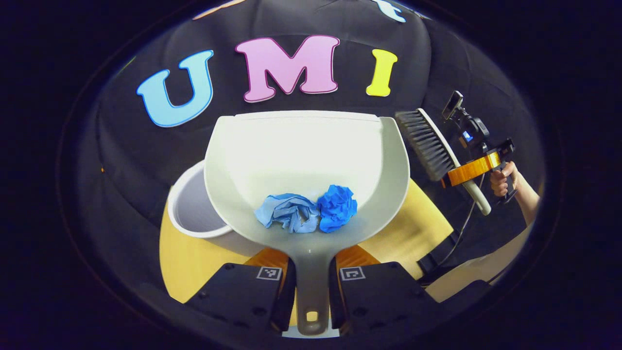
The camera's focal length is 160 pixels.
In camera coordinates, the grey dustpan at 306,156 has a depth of 15 centimeters.
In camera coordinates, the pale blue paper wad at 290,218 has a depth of 13 centimeters.
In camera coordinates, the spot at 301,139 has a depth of 15 centimeters.
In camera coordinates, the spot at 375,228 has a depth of 11 centimeters.
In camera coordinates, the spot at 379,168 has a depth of 15 centimeters.
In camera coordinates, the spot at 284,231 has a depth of 13 centimeters.
